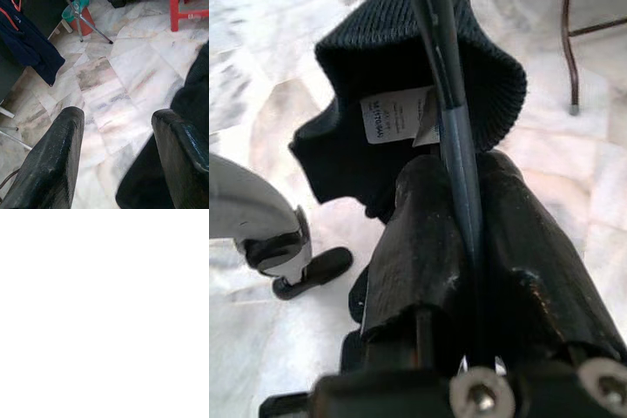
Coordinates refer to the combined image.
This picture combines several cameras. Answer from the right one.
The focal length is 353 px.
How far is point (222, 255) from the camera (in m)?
0.81
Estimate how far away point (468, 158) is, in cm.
6.8
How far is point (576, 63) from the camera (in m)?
0.96
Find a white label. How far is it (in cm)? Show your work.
Location: (401, 116)
Edges: (396, 91), (404, 140)
Size in the image = √((404 - 396)² + (140 - 91)²) = 50 px
True size ≈ 1.8 cm
Depth = focal length · true size / size in the image = 353 · 1.8 / 50 = 12.7 cm
